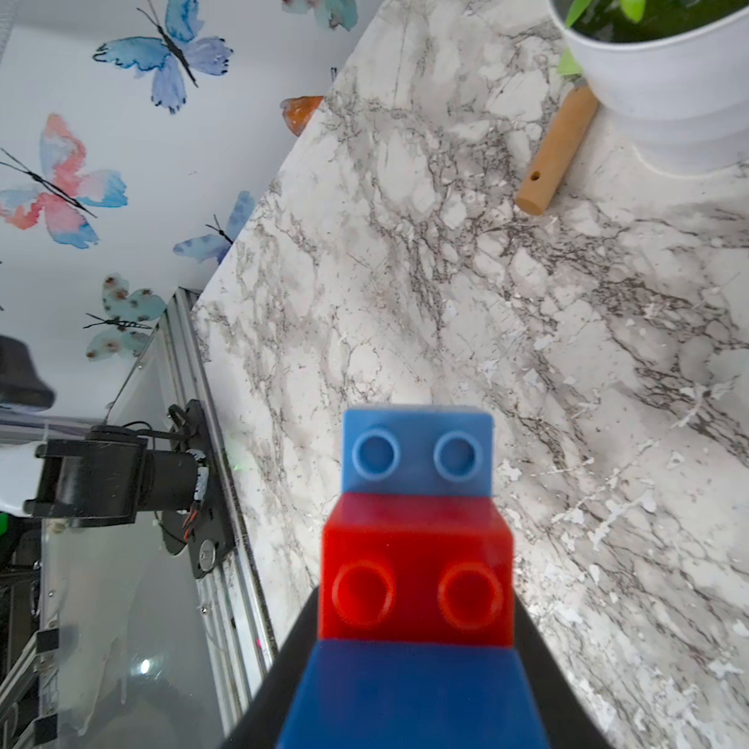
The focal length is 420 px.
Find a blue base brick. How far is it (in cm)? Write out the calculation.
Location: (382, 695)
Edge pixels: (296, 694), (531, 694)
Size in the image = 531 - 296 = 235 px
True size ≈ 3.3 cm
Depth = focal length · true size / size in the image = 420 · 3.3 / 235 = 5.9 cm
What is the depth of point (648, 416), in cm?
23.8
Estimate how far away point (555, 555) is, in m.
0.254
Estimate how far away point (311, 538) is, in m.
0.381
